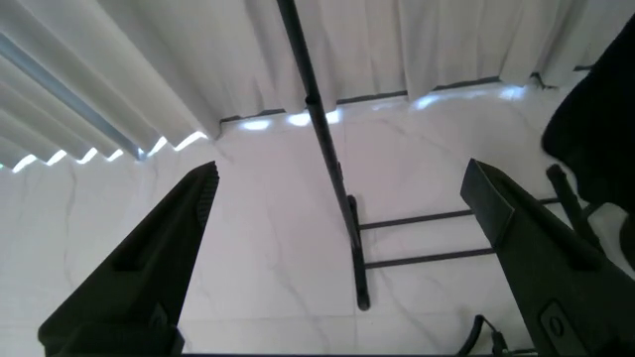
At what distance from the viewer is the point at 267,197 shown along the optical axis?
1337 mm

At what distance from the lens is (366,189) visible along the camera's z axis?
1257 millimetres

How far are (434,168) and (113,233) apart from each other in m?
1.373

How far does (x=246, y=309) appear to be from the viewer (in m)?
1.115

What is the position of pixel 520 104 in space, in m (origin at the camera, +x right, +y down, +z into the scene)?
(0.833, -0.306, 1.307)

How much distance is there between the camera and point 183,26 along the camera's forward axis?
1.164 m

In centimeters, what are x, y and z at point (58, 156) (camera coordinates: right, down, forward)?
(-135.5, -12.3, 167.9)

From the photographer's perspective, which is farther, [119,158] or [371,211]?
[119,158]

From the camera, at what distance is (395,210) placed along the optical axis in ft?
3.899

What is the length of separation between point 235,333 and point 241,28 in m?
1.078

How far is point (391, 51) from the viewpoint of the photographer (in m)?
1.311

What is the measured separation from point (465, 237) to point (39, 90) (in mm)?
1705

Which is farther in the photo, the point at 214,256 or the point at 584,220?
the point at 214,256

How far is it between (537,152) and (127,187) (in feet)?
5.688

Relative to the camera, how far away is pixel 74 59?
116.8 cm

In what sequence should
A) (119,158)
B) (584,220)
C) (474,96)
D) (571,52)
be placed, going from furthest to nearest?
(119,158)
(474,96)
(571,52)
(584,220)

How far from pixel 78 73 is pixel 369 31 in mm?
1132

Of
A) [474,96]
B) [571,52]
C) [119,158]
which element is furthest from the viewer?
[119,158]

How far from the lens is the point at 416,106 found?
4.628 feet

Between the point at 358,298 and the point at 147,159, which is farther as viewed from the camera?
the point at 147,159

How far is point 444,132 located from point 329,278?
743 mm

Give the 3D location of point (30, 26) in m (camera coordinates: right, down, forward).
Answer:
(-0.939, -0.504, 1.053)

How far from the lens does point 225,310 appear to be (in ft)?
3.704
